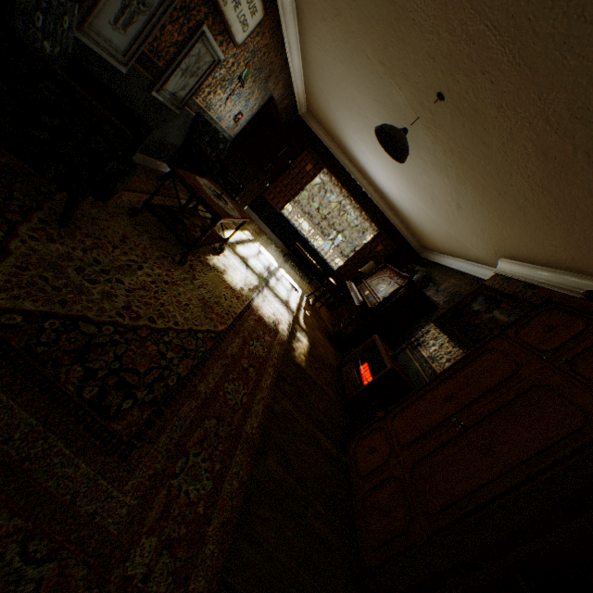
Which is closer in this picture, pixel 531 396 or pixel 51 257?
pixel 51 257

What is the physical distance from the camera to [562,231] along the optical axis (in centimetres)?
305

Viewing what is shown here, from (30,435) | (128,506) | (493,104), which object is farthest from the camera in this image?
(493,104)

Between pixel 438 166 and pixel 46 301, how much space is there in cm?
469

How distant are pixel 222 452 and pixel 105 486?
2.44ft

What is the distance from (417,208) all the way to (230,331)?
5.30 m

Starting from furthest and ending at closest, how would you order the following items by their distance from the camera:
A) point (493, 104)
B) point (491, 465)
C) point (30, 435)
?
point (493, 104) → point (491, 465) → point (30, 435)

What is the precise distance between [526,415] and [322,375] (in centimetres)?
264

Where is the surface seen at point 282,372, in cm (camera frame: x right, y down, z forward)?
(-17, 88, 344)

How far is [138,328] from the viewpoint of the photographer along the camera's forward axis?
2.09m

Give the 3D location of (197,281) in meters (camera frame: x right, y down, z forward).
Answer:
(-1.10, -0.17, 3.30)

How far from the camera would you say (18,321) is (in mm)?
1480

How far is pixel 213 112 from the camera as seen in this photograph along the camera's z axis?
5051 millimetres

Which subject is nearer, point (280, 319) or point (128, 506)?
point (128, 506)

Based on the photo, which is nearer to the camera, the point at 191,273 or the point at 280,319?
the point at 191,273

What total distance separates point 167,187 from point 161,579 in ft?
15.9

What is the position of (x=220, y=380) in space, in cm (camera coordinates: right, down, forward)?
(-61, 68, 240)

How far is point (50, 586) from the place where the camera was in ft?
3.20

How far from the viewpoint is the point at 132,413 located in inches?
63.4

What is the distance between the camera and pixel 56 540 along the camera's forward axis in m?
1.05

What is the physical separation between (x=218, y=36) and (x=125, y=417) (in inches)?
178

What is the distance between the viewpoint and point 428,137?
3.88 m

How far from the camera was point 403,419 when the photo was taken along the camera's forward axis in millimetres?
2939
